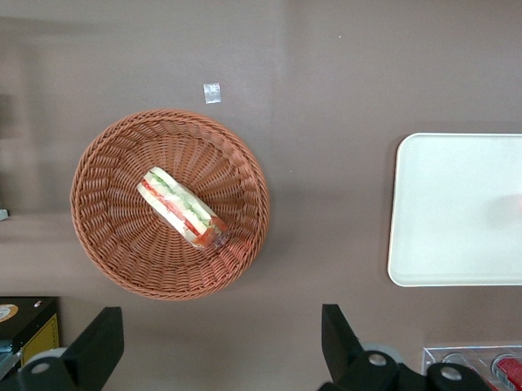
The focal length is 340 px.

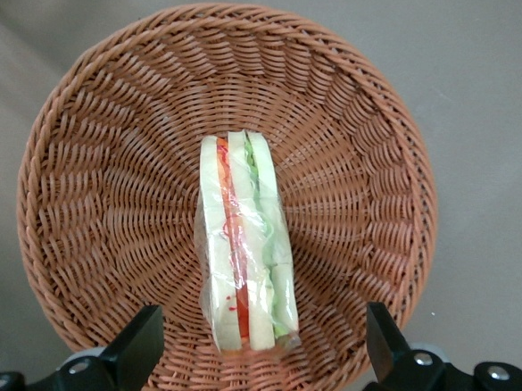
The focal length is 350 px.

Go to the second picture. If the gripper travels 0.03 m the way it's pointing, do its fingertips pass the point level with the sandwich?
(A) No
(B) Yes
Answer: B
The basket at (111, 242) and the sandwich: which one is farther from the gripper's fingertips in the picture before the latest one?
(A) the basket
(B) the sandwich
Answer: A
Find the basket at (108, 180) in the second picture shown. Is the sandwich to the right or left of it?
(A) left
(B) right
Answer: B
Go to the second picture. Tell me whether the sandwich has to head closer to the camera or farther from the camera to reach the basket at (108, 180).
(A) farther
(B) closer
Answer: A
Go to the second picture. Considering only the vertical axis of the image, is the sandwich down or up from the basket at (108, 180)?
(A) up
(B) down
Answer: B
